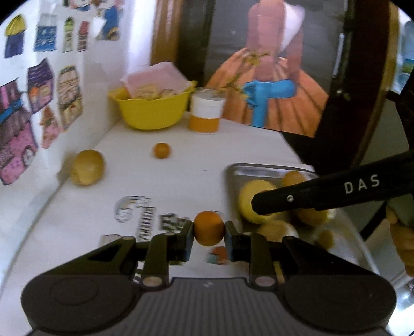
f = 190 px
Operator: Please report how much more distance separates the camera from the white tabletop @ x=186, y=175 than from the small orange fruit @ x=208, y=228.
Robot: about 0.184 metres
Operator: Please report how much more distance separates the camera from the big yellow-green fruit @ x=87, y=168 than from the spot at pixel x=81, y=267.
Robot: about 0.185 metres
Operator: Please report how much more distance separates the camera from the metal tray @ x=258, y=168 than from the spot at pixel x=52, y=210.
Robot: about 0.145 metres
